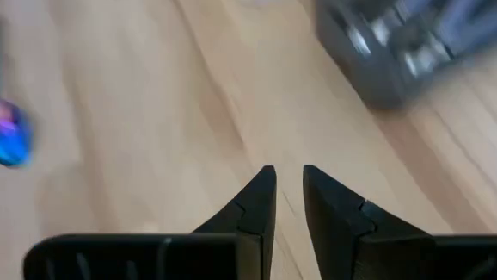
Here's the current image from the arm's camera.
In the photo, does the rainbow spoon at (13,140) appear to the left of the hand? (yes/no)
Yes

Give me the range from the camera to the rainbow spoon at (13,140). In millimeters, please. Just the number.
259

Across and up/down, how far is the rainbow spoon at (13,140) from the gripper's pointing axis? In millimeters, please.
left 249 / down 47

